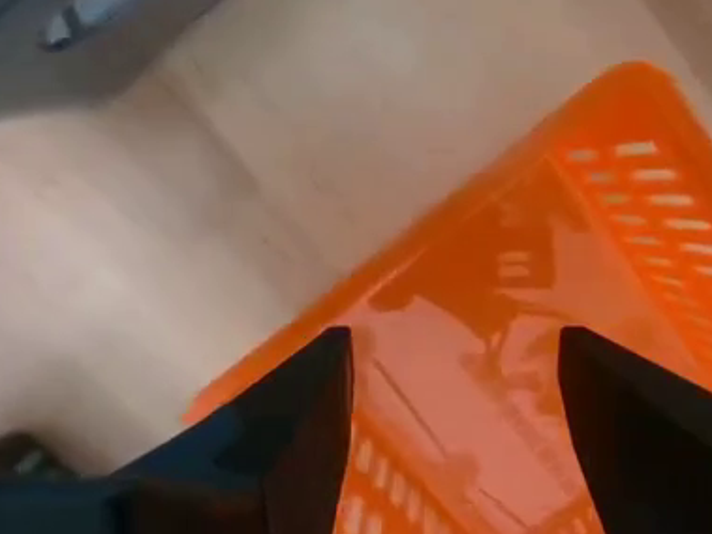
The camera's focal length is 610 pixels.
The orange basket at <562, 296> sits 17.2 centimetres from the camera.
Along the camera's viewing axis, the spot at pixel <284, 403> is 7.6 centimetres out.
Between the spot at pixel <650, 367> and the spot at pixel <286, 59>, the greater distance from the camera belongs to the spot at pixel <286, 59>.
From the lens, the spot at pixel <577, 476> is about 18.3 centimetres away.
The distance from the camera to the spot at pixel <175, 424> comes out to 18.3 centimetres.
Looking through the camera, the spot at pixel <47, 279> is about 17.5 centimetres away.
